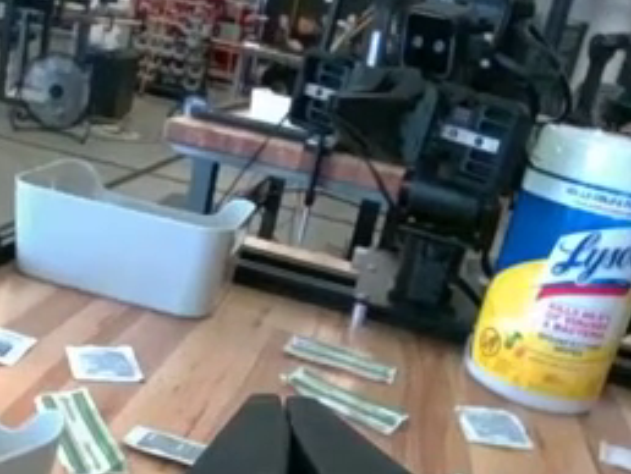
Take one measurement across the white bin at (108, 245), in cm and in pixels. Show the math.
Real span ≈ 19.1 cm
Opposite edges: (15, 212), (234, 263)
Span in the image = √((234 − 15)² + (263 − 212)²) = 225 px
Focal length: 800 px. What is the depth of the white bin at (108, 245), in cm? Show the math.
Depth = focal length × real span / span in the image = 800 × 19.1 / 225 = 67.9 cm
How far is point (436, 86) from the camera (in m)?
0.546
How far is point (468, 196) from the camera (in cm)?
68.8
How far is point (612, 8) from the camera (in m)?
4.174
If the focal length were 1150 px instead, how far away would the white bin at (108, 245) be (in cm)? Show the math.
Depth = focal length × real span / span in the image = 1150 × 19.1 / 225 = 97.6 cm
